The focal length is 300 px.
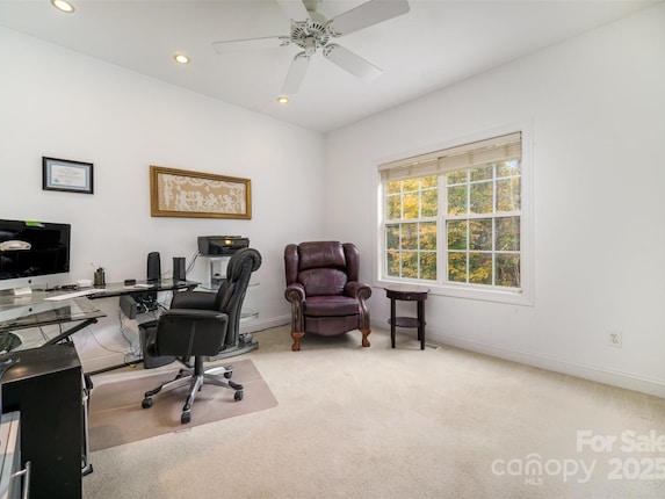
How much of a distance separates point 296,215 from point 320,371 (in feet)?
7.57

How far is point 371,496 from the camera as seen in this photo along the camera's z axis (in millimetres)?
1381

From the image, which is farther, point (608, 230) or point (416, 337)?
point (416, 337)

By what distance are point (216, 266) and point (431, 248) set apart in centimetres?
248

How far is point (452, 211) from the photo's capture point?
11.3ft

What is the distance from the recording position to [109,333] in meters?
2.74

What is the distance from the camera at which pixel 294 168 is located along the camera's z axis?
4272 mm

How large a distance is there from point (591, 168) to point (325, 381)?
273cm

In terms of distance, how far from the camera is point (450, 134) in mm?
3276

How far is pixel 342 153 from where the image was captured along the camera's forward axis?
4407 millimetres

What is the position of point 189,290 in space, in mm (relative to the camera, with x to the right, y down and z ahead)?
(-1282, 369, 2694)

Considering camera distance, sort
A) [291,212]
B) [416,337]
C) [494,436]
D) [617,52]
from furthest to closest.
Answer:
1. [291,212]
2. [416,337]
3. [617,52]
4. [494,436]

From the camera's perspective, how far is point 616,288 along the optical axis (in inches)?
94.4

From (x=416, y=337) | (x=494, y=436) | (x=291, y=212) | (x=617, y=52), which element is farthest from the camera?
(x=291, y=212)

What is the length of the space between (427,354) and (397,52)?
2.81 metres

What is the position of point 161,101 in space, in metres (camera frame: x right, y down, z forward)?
(-1.74, -1.51, 3.06)

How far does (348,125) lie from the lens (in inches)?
170

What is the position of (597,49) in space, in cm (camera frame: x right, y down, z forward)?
(206, -156, 243)

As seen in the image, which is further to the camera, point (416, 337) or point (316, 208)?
point (316, 208)

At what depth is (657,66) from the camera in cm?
222

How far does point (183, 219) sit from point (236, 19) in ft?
6.37

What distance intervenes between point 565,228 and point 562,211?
0.46 feet

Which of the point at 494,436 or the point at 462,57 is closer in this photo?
the point at 494,436
